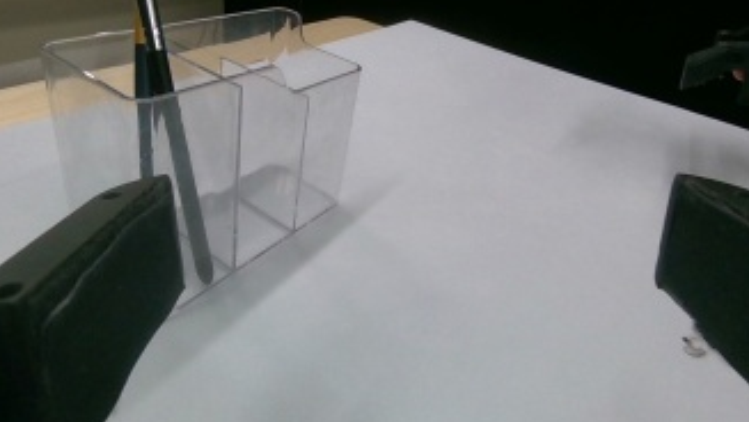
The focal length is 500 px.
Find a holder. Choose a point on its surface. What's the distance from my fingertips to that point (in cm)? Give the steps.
Where the fingertips would meet: at (411, 193), depth ~ 11.4 cm
Holder: at (253, 122), depth ~ 19.9 cm
Ahead = object depth - fingertip depth = 19.9 - 11.4 = 8.5 cm
Right of the fingertips ~ -5.6 cm
Down from the fingertips ~ -2.3 cm
Total distance = sqrt(ahead**2 + right**2 + down**2) = sqrt(8.5**2 + (-5.6)**2 + (-2.3)**2) = 10.4 cm
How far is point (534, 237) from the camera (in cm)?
29.8
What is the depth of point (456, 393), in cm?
19.8
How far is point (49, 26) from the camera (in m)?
1.400
